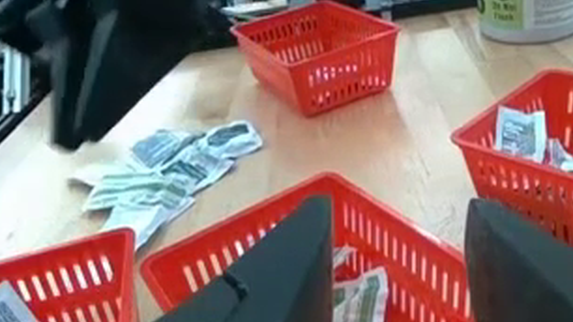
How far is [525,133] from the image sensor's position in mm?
341

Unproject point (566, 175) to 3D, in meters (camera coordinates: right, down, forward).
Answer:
(0.140, 0.007, 0.294)

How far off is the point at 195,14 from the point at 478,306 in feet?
0.76

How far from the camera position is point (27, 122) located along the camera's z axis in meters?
0.64

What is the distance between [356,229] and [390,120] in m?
0.19

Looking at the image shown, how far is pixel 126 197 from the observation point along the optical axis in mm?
446

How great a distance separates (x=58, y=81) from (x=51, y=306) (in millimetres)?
120

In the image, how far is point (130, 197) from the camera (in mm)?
445

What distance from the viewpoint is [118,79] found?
271 millimetres

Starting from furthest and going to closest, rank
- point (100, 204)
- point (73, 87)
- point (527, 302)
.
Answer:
1. point (100, 204)
2. point (73, 87)
3. point (527, 302)

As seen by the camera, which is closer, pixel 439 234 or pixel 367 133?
pixel 439 234

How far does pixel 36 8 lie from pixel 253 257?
25.9cm

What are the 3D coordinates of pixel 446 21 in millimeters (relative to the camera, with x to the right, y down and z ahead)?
(178, -155, 662)

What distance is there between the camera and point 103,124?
0.27 meters

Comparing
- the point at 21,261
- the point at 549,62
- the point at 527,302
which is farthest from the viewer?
the point at 549,62

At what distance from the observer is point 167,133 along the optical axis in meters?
0.51

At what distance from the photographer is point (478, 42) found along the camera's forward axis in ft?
1.93

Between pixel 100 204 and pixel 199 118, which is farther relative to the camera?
pixel 199 118

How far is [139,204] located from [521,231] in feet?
1.22

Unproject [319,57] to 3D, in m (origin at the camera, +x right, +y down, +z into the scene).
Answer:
(0.028, -0.085, 0.499)

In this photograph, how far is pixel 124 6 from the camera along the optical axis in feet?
0.90

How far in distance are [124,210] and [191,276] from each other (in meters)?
0.15
